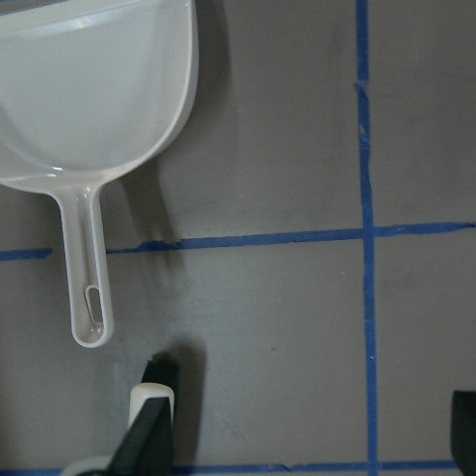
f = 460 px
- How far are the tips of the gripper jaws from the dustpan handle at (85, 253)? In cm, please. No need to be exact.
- 27 centimetres
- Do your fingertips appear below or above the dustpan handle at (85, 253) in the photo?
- below
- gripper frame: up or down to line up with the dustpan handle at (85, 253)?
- up
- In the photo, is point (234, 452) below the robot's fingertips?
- yes
